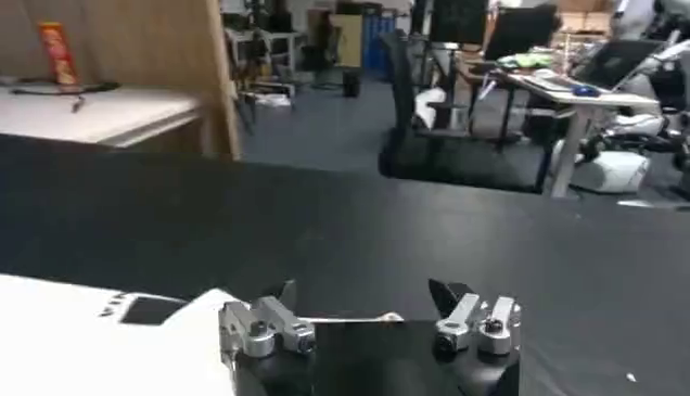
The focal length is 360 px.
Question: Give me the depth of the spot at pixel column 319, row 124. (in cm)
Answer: 404.1 cm

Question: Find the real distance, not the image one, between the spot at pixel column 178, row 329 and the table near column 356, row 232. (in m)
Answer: 0.237 m

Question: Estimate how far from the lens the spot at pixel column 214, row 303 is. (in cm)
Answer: 32.1 cm

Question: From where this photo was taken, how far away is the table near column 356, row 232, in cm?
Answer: 46.0 cm

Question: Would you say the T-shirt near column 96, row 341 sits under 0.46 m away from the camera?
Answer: yep

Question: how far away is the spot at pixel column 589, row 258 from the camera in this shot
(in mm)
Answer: 417 mm

